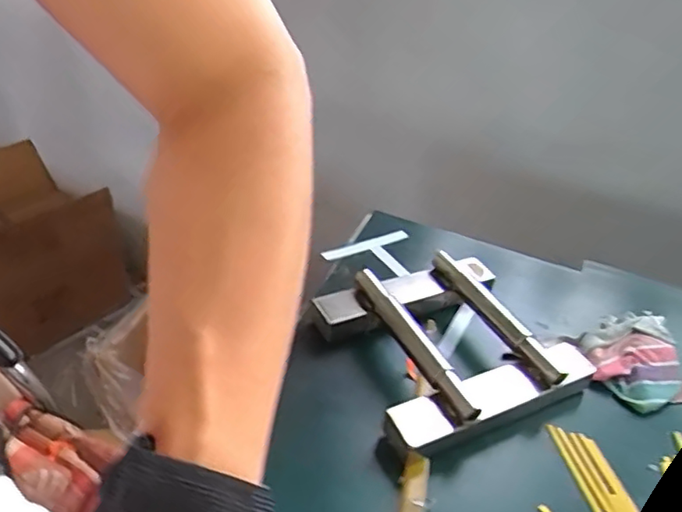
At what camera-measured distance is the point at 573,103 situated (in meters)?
1.24

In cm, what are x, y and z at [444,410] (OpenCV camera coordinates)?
(8.3, 12.3, 47.2)

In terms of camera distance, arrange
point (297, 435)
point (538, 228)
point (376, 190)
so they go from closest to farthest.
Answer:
1. point (297, 435)
2. point (538, 228)
3. point (376, 190)

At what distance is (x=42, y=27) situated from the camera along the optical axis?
1.20 m

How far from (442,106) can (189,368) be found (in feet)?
4.42

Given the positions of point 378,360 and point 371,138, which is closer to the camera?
point 378,360

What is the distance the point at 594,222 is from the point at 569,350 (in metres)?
0.85

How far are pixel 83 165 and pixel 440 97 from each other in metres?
0.86

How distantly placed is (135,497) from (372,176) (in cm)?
136.9

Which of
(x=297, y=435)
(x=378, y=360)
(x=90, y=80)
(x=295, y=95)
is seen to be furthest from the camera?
(x=90, y=80)

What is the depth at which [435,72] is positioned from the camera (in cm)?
134.7

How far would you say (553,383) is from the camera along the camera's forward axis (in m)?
0.50

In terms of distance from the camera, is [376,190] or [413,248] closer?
[413,248]

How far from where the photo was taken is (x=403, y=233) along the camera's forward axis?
27.25 inches

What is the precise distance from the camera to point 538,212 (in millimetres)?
1336

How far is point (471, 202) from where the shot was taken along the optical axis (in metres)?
1.37

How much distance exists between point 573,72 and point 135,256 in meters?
1.07

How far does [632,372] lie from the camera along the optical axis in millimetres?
542

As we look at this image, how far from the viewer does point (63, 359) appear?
1.34 metres

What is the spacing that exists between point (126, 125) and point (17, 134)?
408 millimetres

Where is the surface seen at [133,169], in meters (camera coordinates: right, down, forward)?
(-0.453, -0.189, 1.289)

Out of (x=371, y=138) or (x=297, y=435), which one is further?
(x=371, y=138)

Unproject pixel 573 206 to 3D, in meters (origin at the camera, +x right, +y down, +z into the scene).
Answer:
(0.515, -0.110, 1.303)
